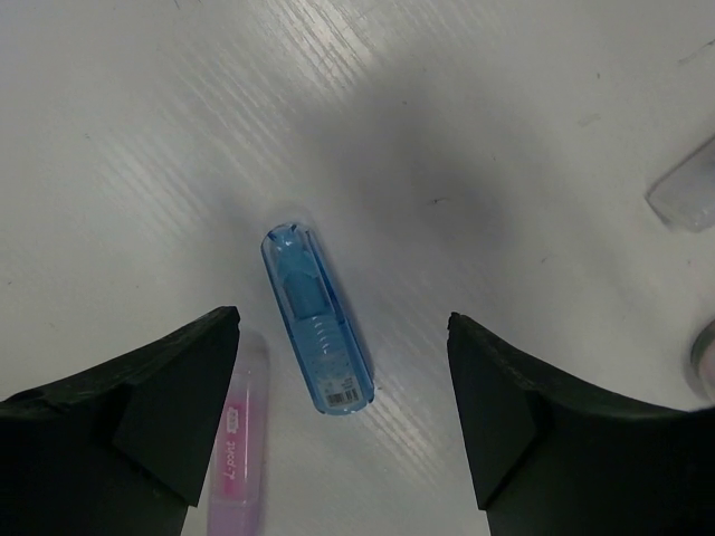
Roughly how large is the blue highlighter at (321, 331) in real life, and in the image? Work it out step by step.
Physical size ≈ 8.4 cm
Opposite edges: (282, 226), (351, 412)
Apparent size = √((351 - 282)² + (412 - 226)²) = 198 px
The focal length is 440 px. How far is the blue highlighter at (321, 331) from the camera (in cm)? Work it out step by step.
Distance = focal length × physical size / apparent size = 440 × 8.4 / 198 = 18.7 cm
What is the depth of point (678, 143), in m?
0.16
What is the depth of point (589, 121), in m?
0.16
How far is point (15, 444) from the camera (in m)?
0.06
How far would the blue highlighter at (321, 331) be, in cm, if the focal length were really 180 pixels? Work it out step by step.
Distance = focal length × physical size / apparent size = 180 × 8.4 / 198 = 7.6 cm
